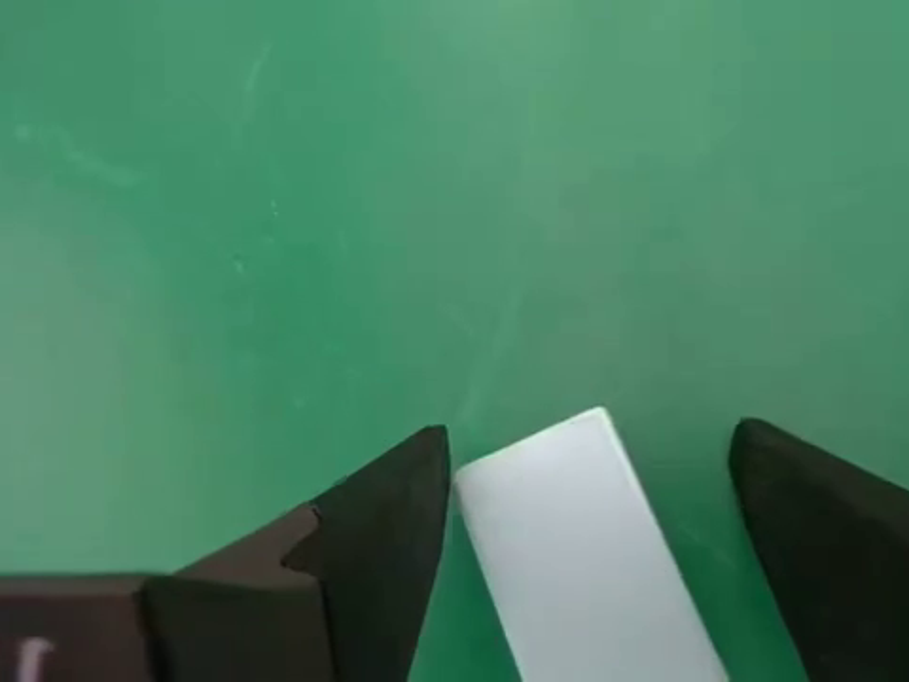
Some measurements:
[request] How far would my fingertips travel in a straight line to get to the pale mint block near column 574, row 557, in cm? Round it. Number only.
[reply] 2
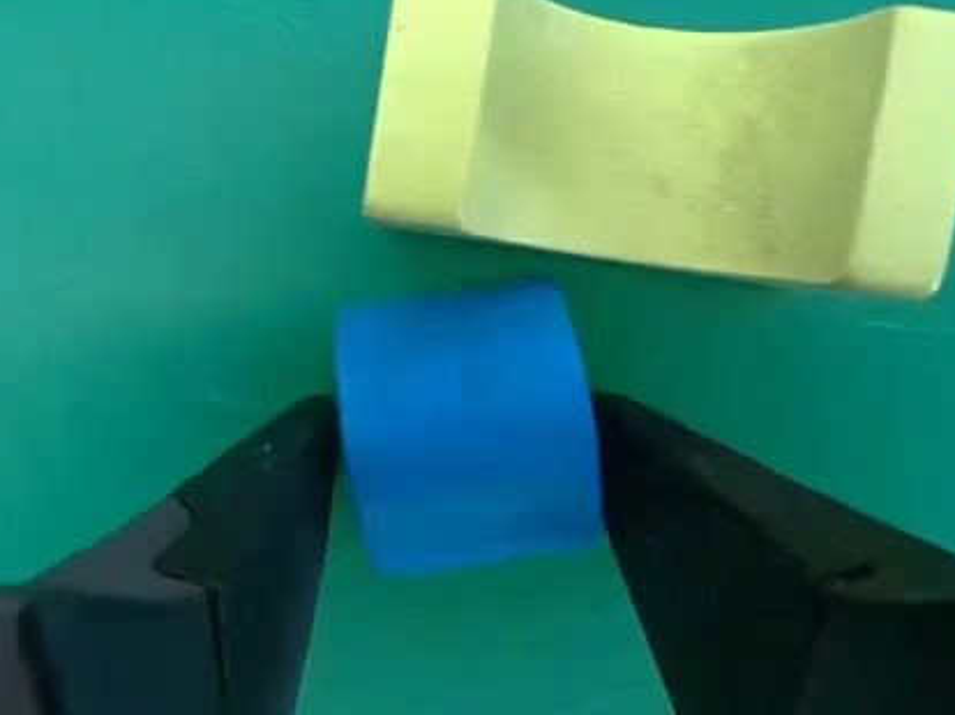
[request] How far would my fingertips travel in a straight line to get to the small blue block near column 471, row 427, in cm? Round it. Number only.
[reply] 3
